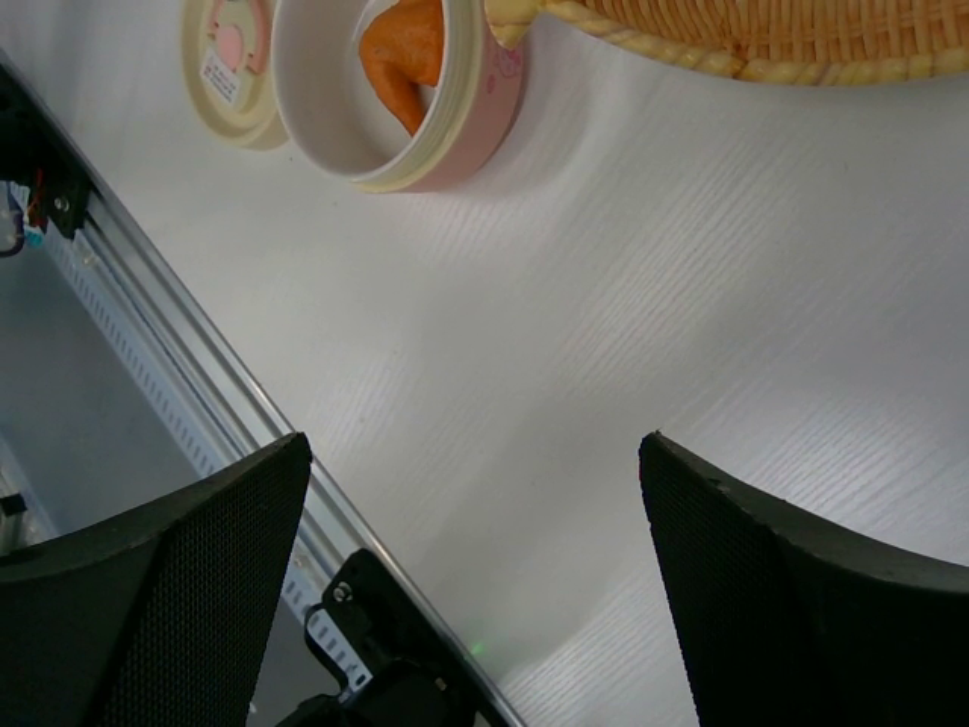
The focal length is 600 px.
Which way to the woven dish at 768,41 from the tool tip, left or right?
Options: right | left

right

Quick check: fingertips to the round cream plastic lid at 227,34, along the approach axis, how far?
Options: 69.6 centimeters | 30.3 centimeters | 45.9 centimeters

30.3 centimeters

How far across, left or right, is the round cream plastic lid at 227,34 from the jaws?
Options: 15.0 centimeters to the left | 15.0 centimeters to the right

15.0 centimeters to the left

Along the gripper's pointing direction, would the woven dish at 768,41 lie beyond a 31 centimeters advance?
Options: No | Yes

No

